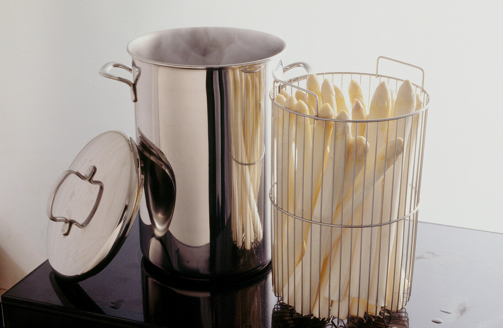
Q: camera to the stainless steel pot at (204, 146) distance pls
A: Seen from the camera, the stainless steel pot at (204, 146) lies at a depth of 74 centimeters.
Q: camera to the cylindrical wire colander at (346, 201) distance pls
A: Seen from the camera, the cylindrical wire colander at (346, 201) lies at a depth of 69 centimeters.
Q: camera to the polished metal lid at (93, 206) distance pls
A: Seen from the camera, the polished metal lid at (93, 206) lies at a depth of 78 centimeters.
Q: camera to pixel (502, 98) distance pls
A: Seen from the camera, pixel (502, 98) lies at a depth of 93 centimeters.
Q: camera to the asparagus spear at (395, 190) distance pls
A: Seen from the camera, the asparagus spear at (395, 190) lies at a depth of 68 centimeters.
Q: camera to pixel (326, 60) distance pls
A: Seen from the camera, pixel (326, 60) lies at a depth of 101 centimeters.
